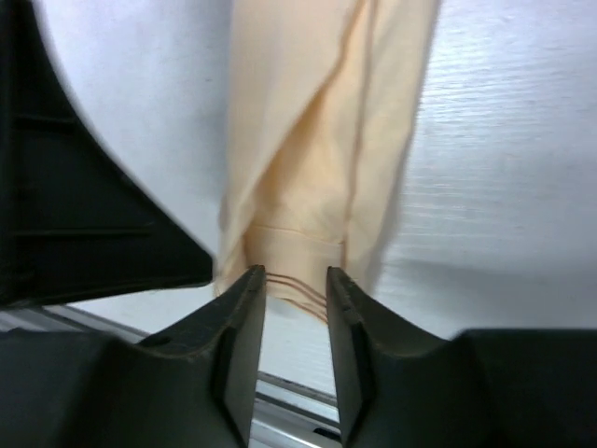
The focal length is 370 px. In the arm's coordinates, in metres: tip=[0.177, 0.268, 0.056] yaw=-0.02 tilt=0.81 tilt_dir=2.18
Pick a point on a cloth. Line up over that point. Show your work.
Cloth: at (326, 74)
Going straight down, the gripper lands at: (331, 245)
Gap right in the picture ~ -0.003 m
Gap up in the picture ~ 0.079 m
Picture right, in the arm's axes = (cos(yaw), sin(yaw)) = (cos(-0.02), sin(-0.02)) = (1.000, -0.020)
Picture up, in the arm's axes = (-sin(yaw), cos(yaw)) = (0.020, 1.000)
Move = gap right * picture right + gap up * picture up = -0.003 * (1.000, -0.020) + 0.079 * (0.020, 1.000) = (-0.001, 0.079) m
Target = tip + move = (0.177, 0.268) + (-0.001, 0.079) = (0.176, 0.347) m
Distance to move = sqrt((-0.001)**2 + 0.079**2) = 0.079 m
Lined up before moving (within 0.02 m)? 0.079 >= 0.02, so no
